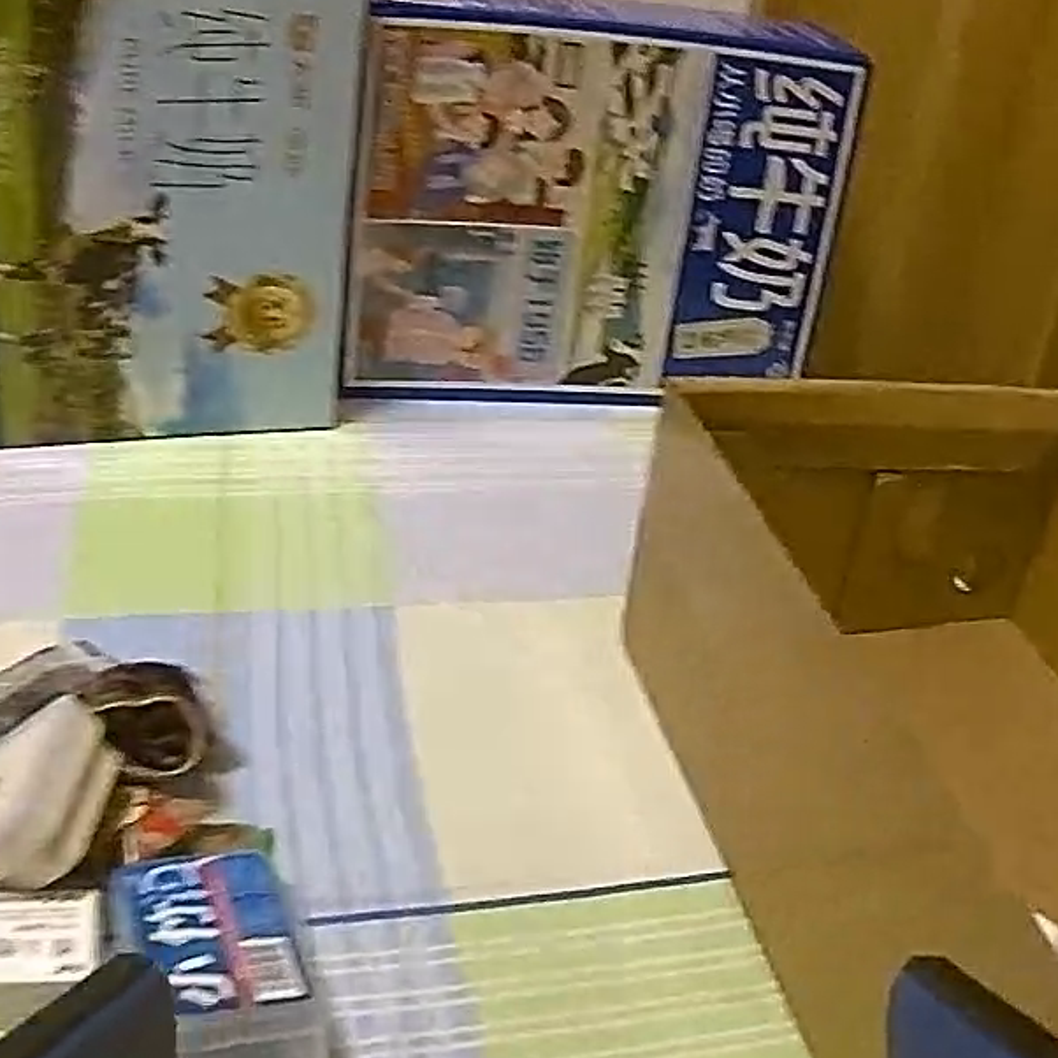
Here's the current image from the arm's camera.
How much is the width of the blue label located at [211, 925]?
about 52 mm

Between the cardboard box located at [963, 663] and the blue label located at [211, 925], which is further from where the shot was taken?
the cardboard box

